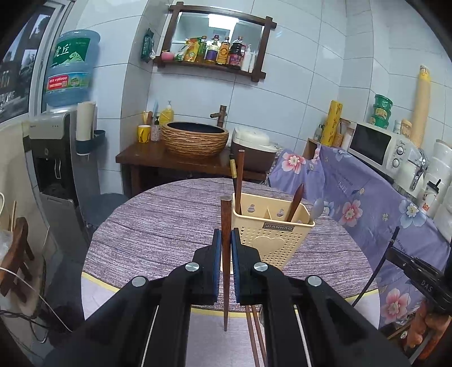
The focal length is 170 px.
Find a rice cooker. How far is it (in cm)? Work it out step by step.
Pixel: (259, 150)
Edge pixels: (231, 143), (274, 157)
Size in the image = √((274 − 231)² + (157 − 143)²) = 45 px
Actual size ≈ 22.6 cm
Distance from the camera = focal length × actual size / size in the image = 170 × 22.6 / 45 = 85.4 cm
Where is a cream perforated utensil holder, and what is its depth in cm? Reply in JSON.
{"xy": [262, 227], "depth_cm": 26.0}
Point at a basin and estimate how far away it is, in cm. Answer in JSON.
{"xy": [189, 139], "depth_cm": 78.9}
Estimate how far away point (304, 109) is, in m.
1.175
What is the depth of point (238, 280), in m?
0.071
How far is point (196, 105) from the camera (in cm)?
109.4
